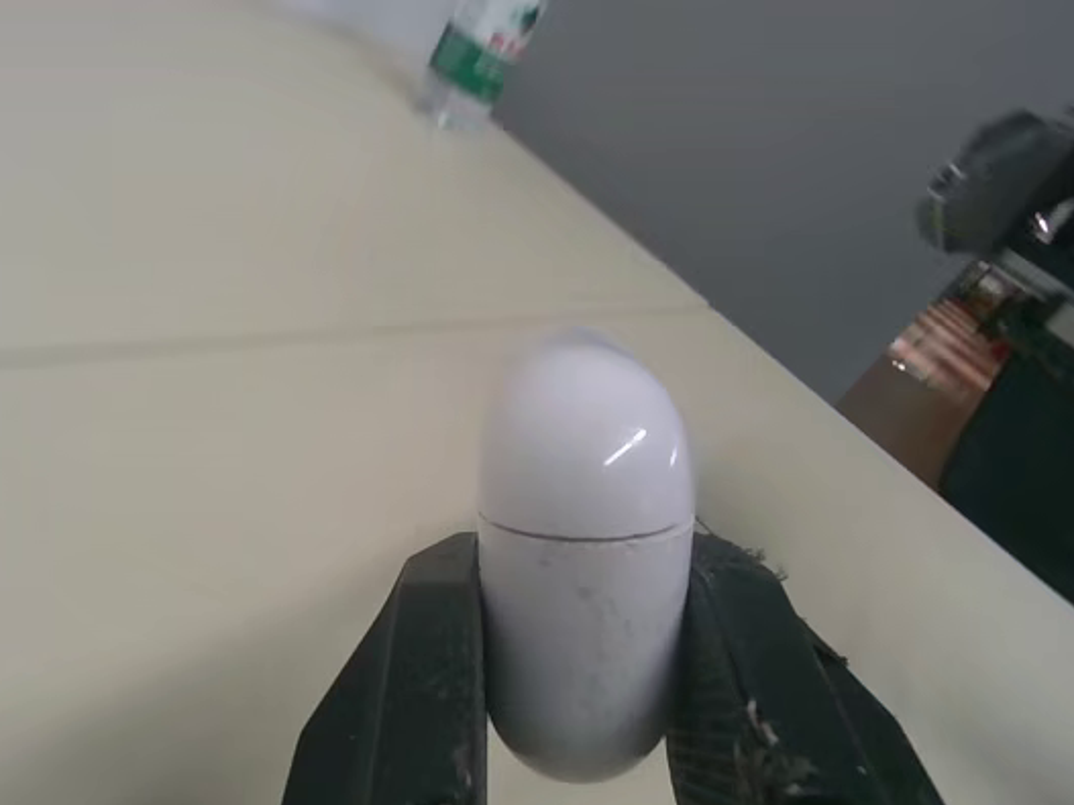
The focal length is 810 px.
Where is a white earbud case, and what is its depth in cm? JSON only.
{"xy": [585, 492], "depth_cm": 7.1}
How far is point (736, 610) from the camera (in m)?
0.07
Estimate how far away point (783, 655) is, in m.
0.07
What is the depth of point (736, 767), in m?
0.06
